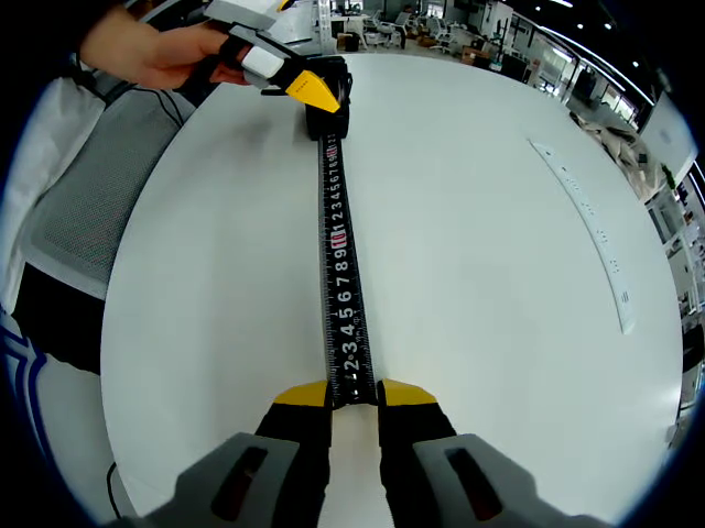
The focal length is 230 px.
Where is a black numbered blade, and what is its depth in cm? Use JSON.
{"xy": [350, 378], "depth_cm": 11.0}
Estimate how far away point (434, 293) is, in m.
0.147
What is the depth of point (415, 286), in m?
0.149
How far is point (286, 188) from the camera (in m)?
0.186
